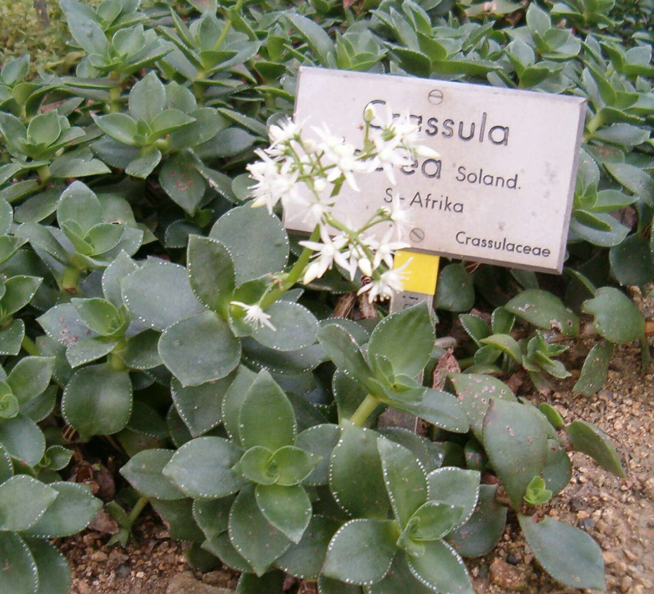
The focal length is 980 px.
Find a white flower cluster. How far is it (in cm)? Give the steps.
Pixel: (322, 186)
Opposite edges: (298, 123), (389, 295)
Size in the image = sqrt((389 - 298)^2 + (295 - 123)^2) = 195 px
Actual size: about 6.5 cm
Depth = focal length * actual size / size in the image = 980 * 6.5 / 195 = 32.7 cm
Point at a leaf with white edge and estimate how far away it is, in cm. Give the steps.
Pixel: (514, 446)
Opposite edges: (507, 401), (521, 503)
Size in the image = sqrt((521 - 507)^2 + (503 - 401)^2) = 103 px
Actual size: about 3.9 cm
Depth = focal length * actual size / size in the image = 980 * 3.9 / 103 = 37.1 cm
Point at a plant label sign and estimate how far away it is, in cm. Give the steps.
Pixel: (473, 166)
Opposite edges: (297, 98), (569, 205)
Size in the image = sqrt((569 - 297)^2 + (205 - 98)^2) = 292 px
Actual size: about 12.3 cm
Depth = focal length * actual size / size in the image = 980 * 12.3 / 292 = 41.3 cm
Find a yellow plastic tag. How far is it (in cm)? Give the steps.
Pixel: (418, 271)
Opposite edges: (401, 250), (435, 293)
Size in the image = sqrt((435 - 401)^2 + (293 - 250)^2) = 55 px
Actual size: about 2.3 cm
Depth = focal length * actual size / size in the image = 980 * 2.3 / 55 = 41.0 cm
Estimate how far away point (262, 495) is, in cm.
34.0
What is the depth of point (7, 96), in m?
0.474
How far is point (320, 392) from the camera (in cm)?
40.6
